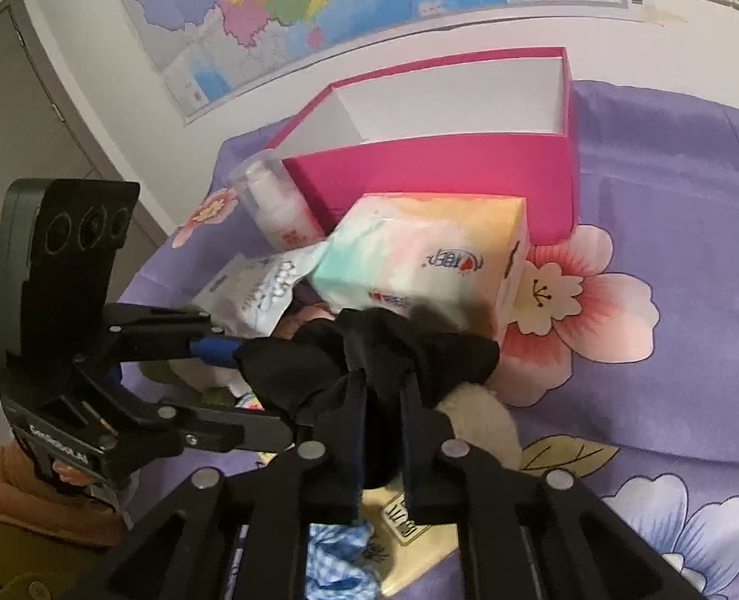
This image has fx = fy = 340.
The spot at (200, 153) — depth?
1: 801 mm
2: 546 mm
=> 1: 801 mm
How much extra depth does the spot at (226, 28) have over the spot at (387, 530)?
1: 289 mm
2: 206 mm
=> 1: 289 mm
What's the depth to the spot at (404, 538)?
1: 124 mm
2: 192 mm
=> 1: 124 mm
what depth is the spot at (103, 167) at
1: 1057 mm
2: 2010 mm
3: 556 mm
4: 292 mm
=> 1: 1057 mm
